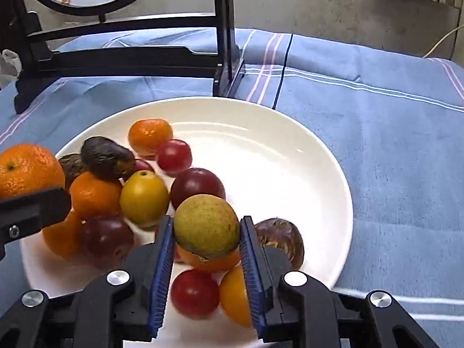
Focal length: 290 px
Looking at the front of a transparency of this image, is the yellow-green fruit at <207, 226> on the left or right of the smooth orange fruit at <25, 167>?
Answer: right
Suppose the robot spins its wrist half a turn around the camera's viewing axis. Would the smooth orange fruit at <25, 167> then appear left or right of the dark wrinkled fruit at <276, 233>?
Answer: right
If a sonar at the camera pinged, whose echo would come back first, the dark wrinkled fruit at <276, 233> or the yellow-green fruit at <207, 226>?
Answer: the yellow-green fruit
